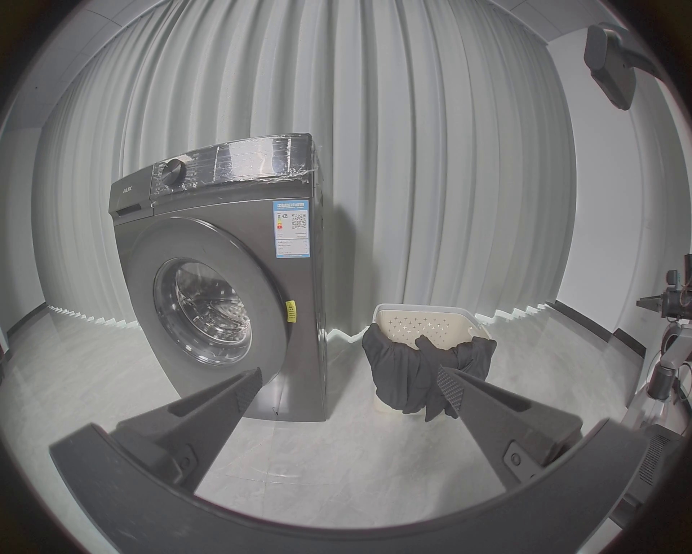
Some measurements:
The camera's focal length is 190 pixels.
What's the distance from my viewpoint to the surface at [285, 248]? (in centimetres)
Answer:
Somewhere near 35.7 cm.
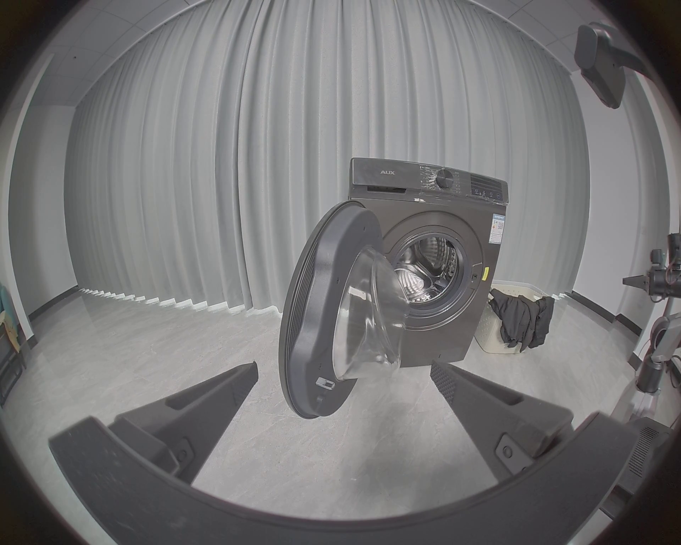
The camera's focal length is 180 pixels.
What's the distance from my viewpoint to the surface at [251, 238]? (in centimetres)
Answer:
Somewhere near 107.4 cm.
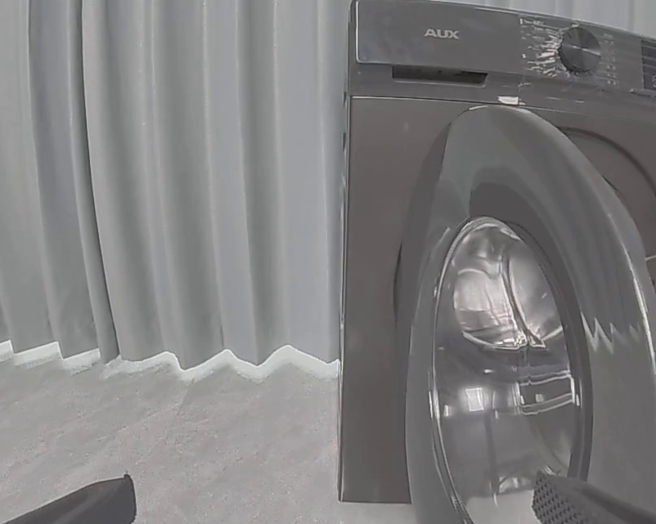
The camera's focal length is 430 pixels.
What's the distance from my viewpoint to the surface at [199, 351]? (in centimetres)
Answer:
Somewhere near 120.8 cm.
